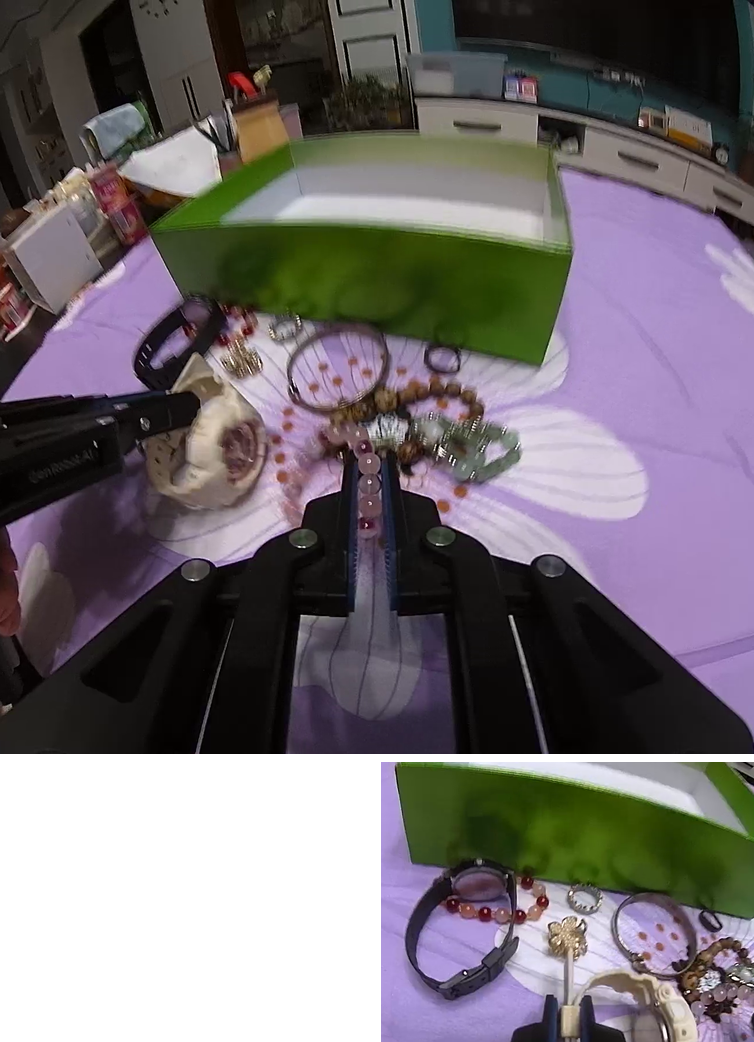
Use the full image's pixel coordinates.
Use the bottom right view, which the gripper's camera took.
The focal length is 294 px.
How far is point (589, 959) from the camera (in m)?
0.163
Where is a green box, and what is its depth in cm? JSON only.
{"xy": [590, 840], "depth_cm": 15.9}
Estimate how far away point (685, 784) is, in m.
0.316
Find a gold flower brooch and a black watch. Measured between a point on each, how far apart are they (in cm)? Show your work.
Gold flower brooch: pixel (565, 936), depth ≈ 15.4 cm
Black watch: pixel (467, 931), depth ≈ 15.4 cm
Offset in the image plane ≈ 5.4 cm
Depth offset = 15.4 - 15.4 = 0.0 cm
Distance = √(offset in the image plane² + depth offset²) = √(5.4² + 0.0²) = 5.4 cm
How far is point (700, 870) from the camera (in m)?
0.175
